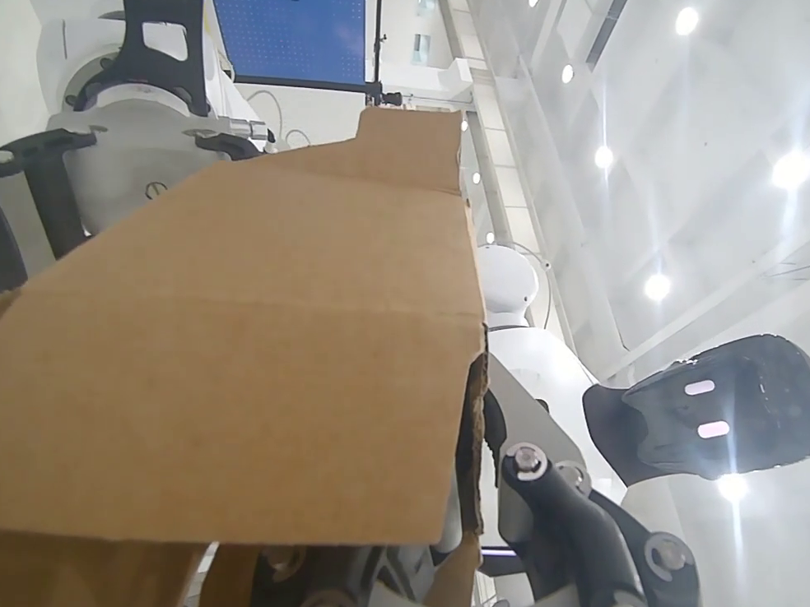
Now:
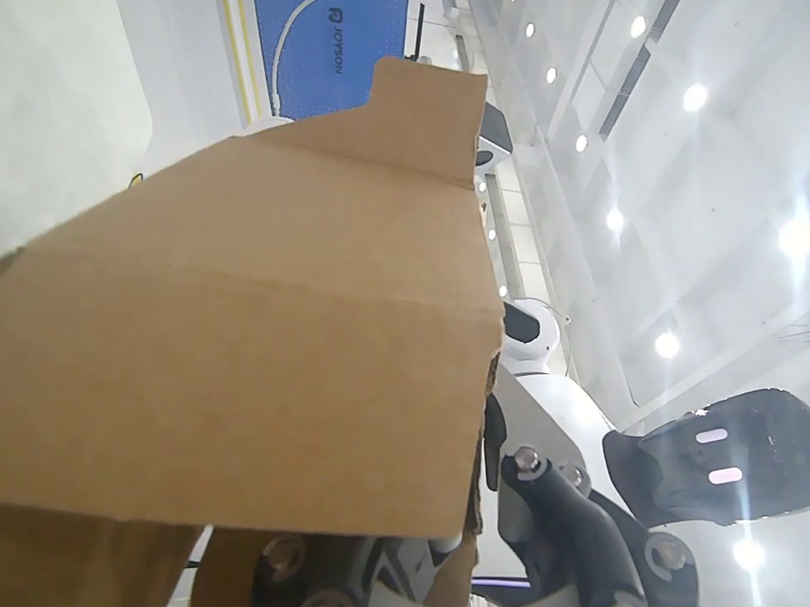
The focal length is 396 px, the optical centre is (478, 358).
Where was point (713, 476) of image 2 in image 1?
[701, 430]
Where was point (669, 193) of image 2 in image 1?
[660, 127]
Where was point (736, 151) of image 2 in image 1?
[730, 79]
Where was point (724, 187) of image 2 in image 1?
[717, 118]
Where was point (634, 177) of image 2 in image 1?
[623, 110]
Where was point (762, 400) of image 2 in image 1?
[755, 348]
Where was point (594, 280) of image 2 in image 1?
[582, 223]
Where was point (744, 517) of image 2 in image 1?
[732, 470]
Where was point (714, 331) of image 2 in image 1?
[704, 272]
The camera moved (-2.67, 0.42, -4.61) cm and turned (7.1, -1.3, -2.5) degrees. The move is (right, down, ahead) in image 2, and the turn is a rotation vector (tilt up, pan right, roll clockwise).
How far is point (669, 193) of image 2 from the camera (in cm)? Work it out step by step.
Match in image 1: (660, 127)
Lens distortion: small
Without the rotation = (660, 127) rotated by (-7.1, 1.3, 2.5) degrees = (668, 194)
Shift in x = 668 − 669 = -1 px, too small to triangulate
Depth by eye ≈ 441.8 cm
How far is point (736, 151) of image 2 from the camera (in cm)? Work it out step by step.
Match in image 1: (730, 79)
Lens distortion: too large to triangulate
Depth by eye ≈ 370.6 cm
